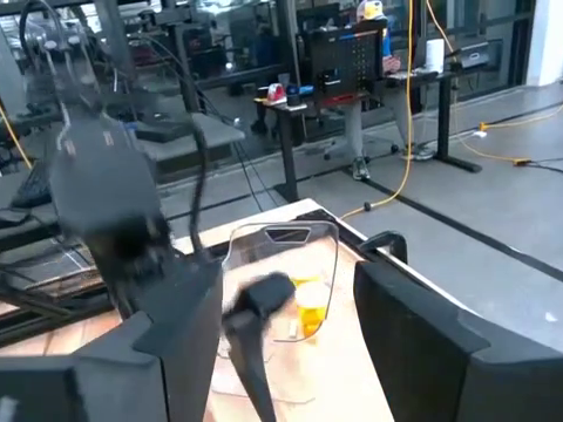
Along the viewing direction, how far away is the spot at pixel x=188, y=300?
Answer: It's roughly 3.0 inches from the lens.
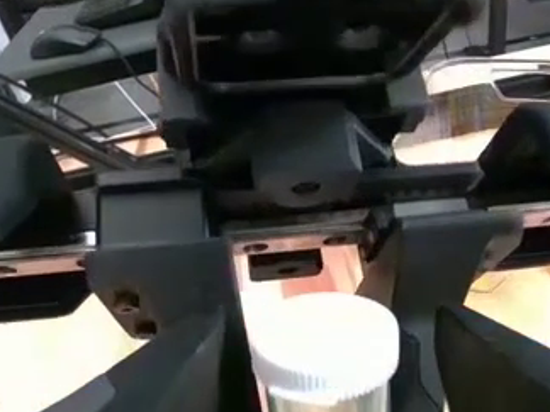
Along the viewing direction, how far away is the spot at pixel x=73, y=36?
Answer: It's roughly 34.4 inches from the lens.
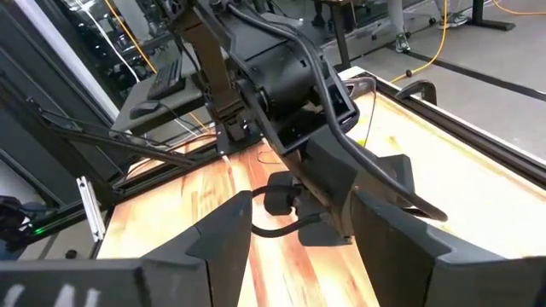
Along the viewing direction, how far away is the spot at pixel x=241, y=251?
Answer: It's roughly 3.4 inches from the lens.
